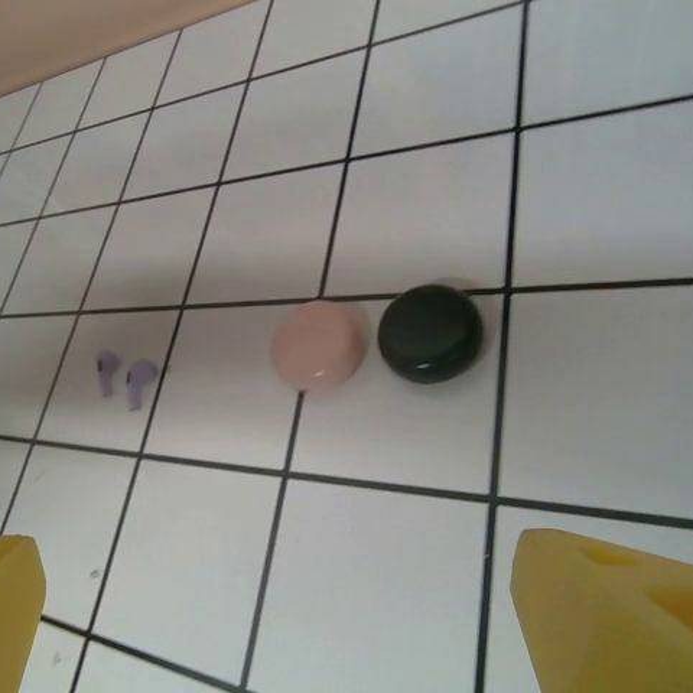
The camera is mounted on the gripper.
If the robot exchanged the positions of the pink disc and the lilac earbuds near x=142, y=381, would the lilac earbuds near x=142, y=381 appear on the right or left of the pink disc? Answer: right
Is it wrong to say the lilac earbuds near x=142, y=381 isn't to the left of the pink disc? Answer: yes
